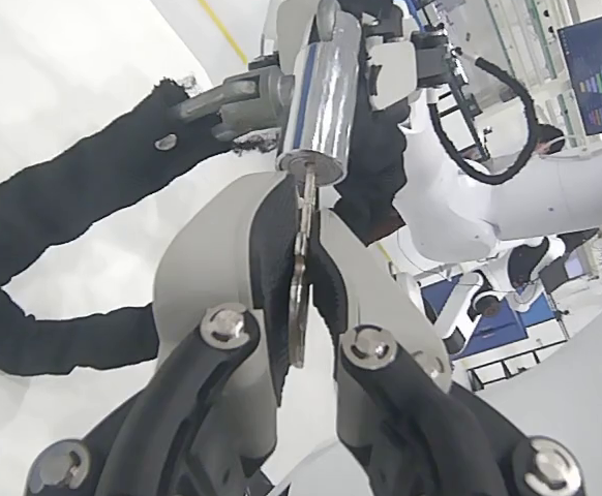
- how far away is the lock located at (x=318, y=102) from the camera in this shot
a. 30.9 centimetres
b. 19.8 centimetres
c. 8.1 centimetres
d. 12.7 centimetres
- d. 12.7 centimetres
- how far away is the key located at (x=300, y=293) from the camera in this shot
a. 18.1 centimetres
b. 12.2 centimetres
- b. 12.2 centimetres
- how far away is the spot at (x=391, y=442) from the camera in this shot
a. 4.4 centimetres
b. 31.4 centimetres
c. 16.3 centimetres
d. 8.4 centimetres
- d. 8.4 centimetres
